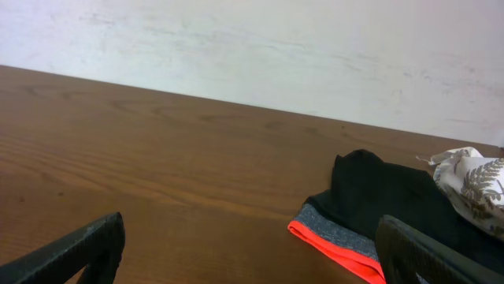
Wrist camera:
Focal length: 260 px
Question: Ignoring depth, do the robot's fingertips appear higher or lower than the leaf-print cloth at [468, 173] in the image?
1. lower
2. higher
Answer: 1.

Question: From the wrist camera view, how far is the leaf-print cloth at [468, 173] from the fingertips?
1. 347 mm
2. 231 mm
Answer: 1.

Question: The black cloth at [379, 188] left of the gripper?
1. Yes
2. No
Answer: 2.

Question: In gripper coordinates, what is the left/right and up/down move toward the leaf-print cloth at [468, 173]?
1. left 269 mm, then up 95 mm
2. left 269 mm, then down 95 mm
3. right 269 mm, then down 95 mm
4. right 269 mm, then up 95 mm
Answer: 3.

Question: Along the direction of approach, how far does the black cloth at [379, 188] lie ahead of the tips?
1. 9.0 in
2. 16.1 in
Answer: 1.

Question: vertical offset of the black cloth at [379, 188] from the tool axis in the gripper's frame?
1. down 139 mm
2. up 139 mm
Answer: 1.

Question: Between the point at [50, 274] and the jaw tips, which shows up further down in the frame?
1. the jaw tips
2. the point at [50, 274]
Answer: 2.

